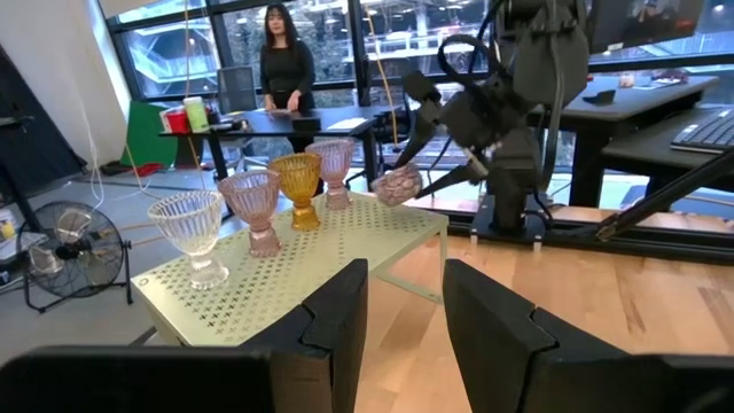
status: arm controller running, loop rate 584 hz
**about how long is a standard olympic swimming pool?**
an olympic swimming pool is 50 metres long.

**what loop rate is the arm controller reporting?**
584 hz

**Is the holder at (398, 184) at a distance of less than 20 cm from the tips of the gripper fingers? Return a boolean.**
false

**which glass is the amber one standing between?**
it's between the two pink glasses on the table.

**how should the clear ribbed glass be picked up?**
grip it gently around the stem or bowl and lift it straight up, since glass can crack or tip over.

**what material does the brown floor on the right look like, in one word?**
wood

